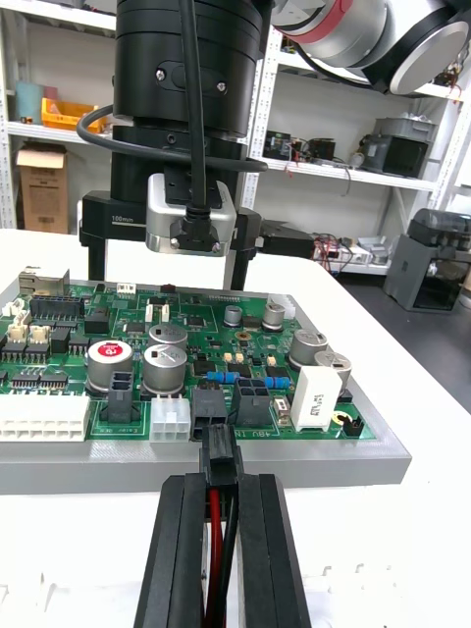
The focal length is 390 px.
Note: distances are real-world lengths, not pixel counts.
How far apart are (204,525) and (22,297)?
0.632 ft

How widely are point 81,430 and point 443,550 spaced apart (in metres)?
0.275

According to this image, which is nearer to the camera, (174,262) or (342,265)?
(174,262)

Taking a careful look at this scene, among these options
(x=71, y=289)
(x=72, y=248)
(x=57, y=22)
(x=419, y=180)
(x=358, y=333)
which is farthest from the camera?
(x=419, y=180)

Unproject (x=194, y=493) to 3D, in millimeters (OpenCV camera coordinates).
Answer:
(-10, 46, 98)

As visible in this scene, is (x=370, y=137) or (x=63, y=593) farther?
(x=370, y=137)

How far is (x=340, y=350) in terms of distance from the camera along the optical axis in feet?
1.747

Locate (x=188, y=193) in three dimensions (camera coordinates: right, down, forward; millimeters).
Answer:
(-22, -59, 192)

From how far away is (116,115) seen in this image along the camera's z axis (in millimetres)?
239

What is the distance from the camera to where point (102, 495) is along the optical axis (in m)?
0.142

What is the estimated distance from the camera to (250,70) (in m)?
0.242

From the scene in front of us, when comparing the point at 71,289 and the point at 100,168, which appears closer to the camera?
the point at 71,289

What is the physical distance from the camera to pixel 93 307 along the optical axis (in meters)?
0.232

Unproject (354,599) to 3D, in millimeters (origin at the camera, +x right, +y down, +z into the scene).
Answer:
(58, 136, 181)

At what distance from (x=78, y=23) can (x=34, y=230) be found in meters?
1.081

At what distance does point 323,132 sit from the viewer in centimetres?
269.5

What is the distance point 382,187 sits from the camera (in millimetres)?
2813

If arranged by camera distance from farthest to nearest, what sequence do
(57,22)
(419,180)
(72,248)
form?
(419,180) → (57,22) → (72,248)

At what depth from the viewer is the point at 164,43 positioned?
0.690ft

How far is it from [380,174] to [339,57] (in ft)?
7.932

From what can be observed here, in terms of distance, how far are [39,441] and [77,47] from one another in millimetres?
2782

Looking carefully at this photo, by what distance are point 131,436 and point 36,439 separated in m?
0.032

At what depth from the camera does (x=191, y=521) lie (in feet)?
0.292
